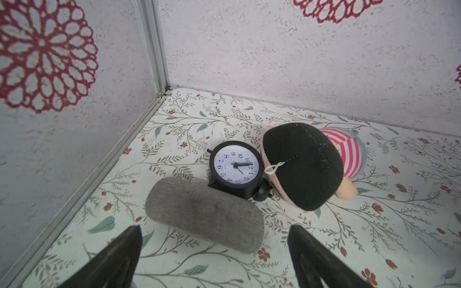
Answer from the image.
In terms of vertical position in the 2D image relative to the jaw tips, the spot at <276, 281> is further down.
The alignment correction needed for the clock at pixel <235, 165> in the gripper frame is 2.5 cm to the right and 5.6 cm down.
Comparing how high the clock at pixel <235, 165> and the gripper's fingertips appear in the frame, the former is higher.
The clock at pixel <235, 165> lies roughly 16.0 cm from the fingertips.
